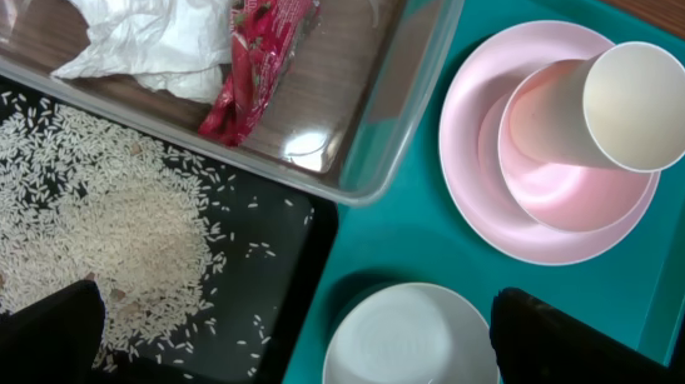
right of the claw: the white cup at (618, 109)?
yes
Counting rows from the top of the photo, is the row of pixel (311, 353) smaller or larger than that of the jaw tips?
The row number is larger for pixel (311, 353).
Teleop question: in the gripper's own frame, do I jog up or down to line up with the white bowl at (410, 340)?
In the gripper's frame, pointing straight at the white bowl at (410, 340) requires the gripper to move down.
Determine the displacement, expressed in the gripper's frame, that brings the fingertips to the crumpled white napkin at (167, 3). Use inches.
In the end effector's own frame, reaching the crumpled white napkin at (167, 3) takes a move of 3 inches left, 2 inches up and 8 inches forward.
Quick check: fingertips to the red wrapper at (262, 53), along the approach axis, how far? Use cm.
Something like 18 centimeters.
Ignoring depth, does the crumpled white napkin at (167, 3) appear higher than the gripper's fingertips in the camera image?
Yes.
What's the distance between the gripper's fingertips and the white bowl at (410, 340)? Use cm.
Roughly 25 centimeters.
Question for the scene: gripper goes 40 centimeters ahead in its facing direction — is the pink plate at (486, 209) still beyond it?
no
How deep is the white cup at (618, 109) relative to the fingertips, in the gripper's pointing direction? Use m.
Close to 0.18 meters.
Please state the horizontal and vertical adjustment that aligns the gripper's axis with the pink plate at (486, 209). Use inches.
Aligning the claw with the pink plate at (486, 209) in the gripper's own frame takes 6 inches right and 4 inches down.
